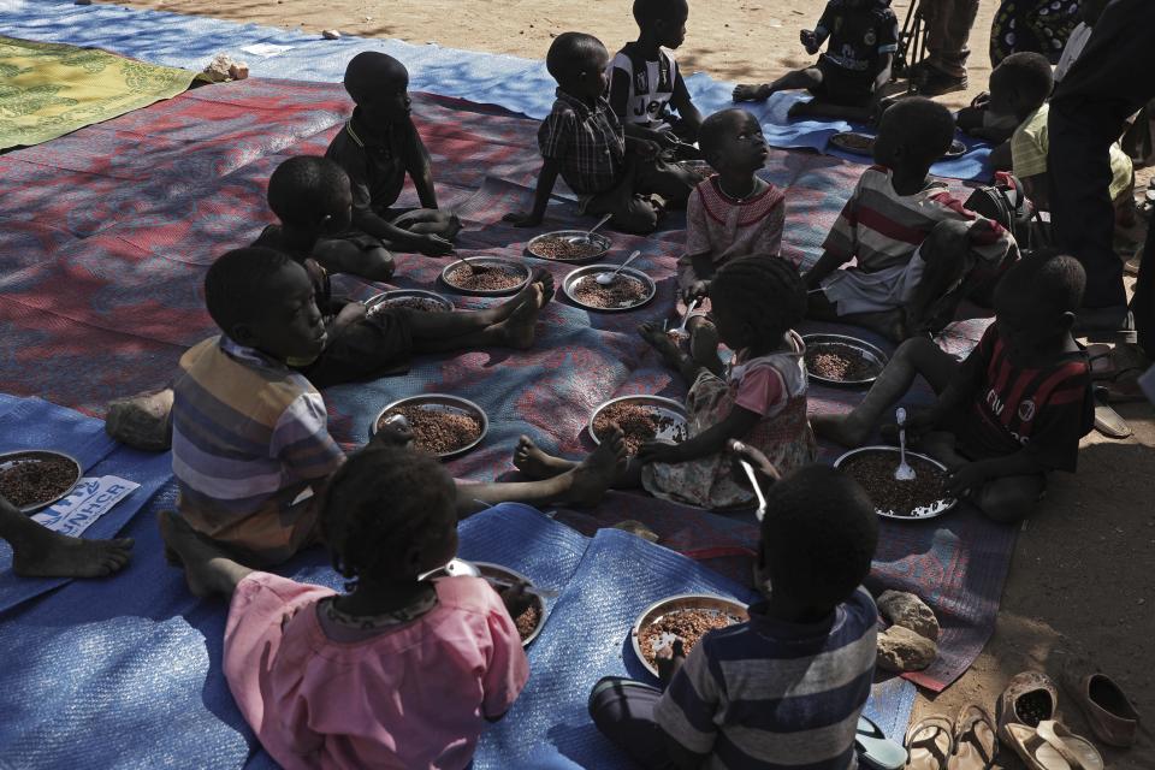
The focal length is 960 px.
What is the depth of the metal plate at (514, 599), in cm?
278.1
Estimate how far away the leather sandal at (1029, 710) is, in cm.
262.5
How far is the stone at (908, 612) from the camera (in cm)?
287.3
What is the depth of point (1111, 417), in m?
3.822
